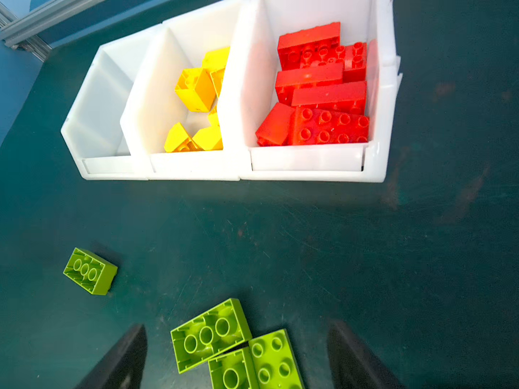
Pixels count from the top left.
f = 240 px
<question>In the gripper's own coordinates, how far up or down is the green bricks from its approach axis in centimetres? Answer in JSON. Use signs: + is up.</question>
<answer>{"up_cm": -10.7}</answer>
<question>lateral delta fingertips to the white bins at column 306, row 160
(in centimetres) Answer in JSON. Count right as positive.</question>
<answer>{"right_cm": 6.8}</answer>
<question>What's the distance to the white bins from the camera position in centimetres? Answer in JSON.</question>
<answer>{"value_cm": 20.1}</answer>
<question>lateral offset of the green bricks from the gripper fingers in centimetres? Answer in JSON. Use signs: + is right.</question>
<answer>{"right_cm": 3.9}</answer>
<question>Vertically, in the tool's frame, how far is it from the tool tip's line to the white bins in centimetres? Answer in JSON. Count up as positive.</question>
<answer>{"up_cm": 2.3}</answer>
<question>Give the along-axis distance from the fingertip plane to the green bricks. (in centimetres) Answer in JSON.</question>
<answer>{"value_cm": 4.1}</answer>
